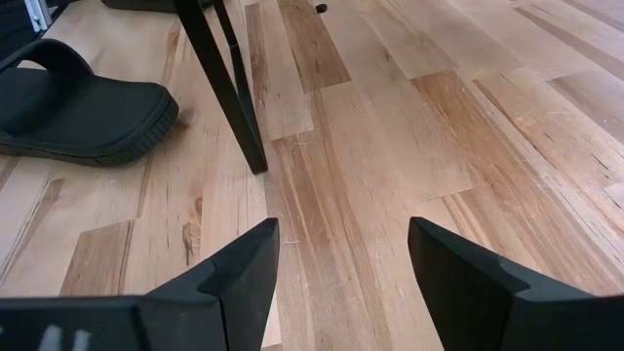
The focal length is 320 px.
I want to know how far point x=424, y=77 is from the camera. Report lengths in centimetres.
26.6 cm
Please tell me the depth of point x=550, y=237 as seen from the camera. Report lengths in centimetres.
16.5 cm
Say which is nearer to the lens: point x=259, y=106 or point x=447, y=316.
Point x=447, y=316
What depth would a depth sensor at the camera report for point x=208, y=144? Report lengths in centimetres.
25.5 cm
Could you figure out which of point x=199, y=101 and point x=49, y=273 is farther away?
Point x=199, y=101
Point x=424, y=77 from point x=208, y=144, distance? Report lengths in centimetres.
18.8 cm
